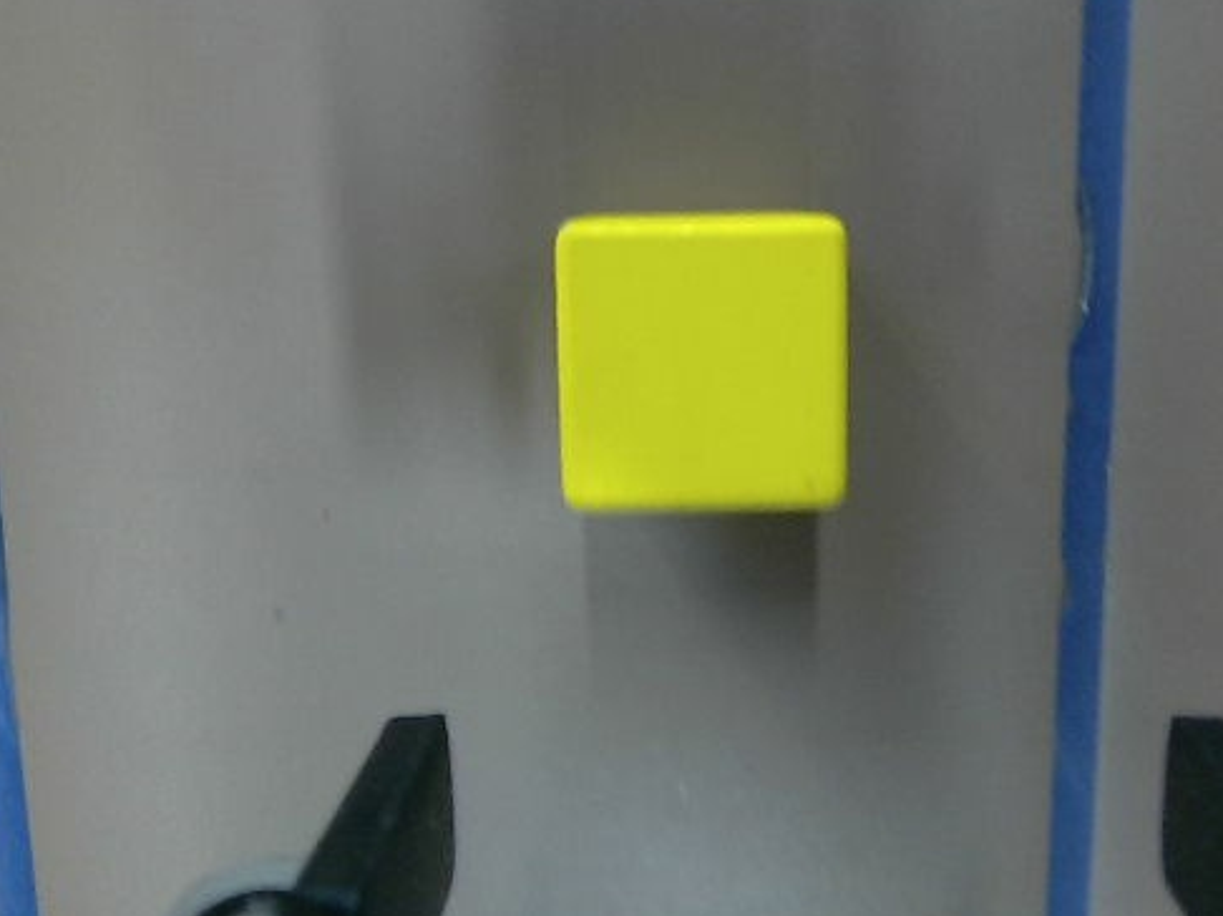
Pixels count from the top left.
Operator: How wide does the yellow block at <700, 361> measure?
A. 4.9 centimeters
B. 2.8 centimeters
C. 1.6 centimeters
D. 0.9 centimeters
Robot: A
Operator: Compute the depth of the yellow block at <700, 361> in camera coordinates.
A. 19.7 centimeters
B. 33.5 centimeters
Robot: A
